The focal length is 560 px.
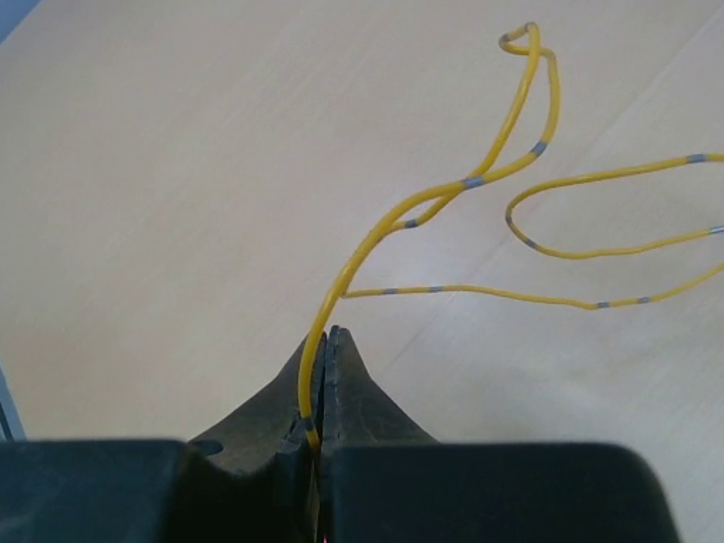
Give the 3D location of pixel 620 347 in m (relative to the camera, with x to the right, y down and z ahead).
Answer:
(0.087, 0.025, 0.189)

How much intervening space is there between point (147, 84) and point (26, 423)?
0.738ft

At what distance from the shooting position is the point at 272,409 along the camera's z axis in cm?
9.0

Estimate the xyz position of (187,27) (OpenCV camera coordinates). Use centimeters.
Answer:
(-12.0, -16.8, 37.9)

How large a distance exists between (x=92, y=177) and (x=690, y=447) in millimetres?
349

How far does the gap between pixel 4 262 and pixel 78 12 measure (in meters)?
0.235

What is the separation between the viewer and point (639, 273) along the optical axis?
0.642ft

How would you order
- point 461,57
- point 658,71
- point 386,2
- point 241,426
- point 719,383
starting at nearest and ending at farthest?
point 241,426
point 719,383
point 658,71
point 461,57
point 386,2

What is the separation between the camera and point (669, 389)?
178 millimetres

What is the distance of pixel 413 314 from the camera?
0.224 metres

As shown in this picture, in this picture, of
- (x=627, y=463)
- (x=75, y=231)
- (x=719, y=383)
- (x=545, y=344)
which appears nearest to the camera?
(x=627, y=463)

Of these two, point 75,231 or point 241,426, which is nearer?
point 241,426

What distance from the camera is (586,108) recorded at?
23.0cm

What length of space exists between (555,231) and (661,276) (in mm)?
40

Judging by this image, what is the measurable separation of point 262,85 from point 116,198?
4.42 inches

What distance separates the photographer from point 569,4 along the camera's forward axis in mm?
254

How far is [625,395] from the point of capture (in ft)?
0.598

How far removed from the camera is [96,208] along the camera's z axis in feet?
1.113

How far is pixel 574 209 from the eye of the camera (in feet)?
0.705

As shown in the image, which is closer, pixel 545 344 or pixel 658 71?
pixel 545 344

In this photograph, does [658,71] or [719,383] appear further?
[658,71]

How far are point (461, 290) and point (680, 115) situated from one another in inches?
4.16

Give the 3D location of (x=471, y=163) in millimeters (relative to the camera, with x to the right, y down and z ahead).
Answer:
(47, -47, 242)
